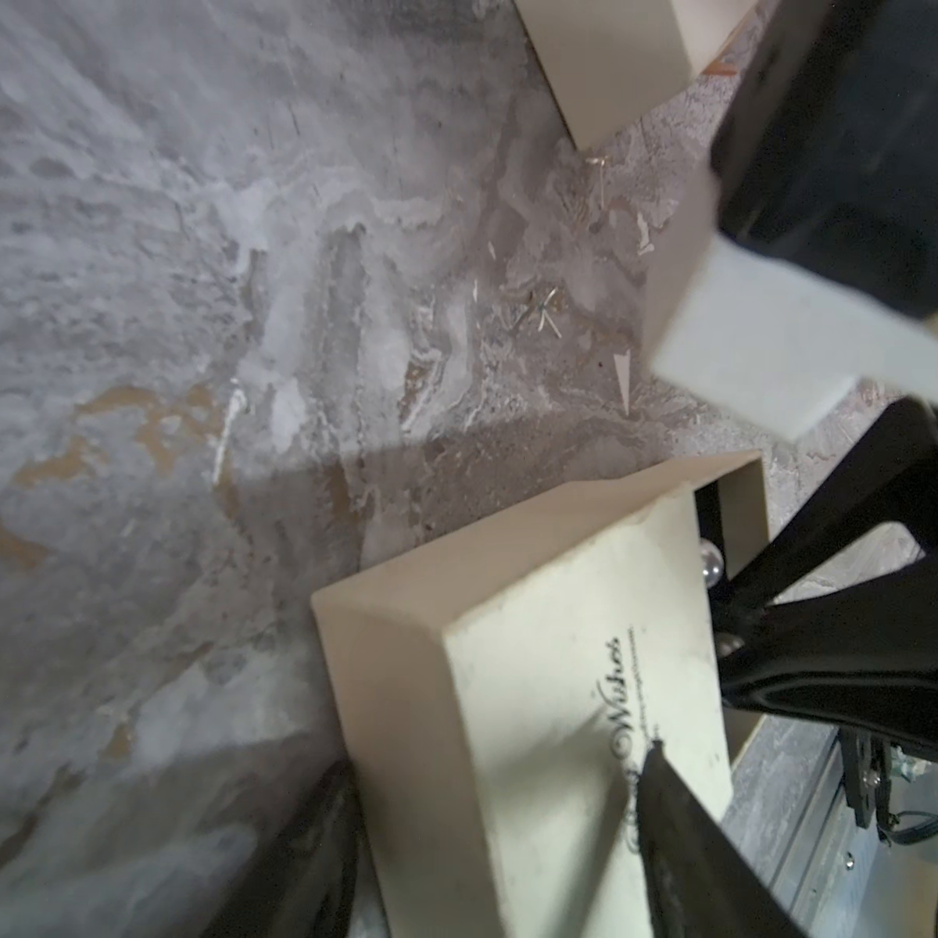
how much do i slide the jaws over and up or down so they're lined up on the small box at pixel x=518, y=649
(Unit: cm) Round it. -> right by 0, up by 3
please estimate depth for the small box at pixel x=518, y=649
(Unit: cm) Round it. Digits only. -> 8
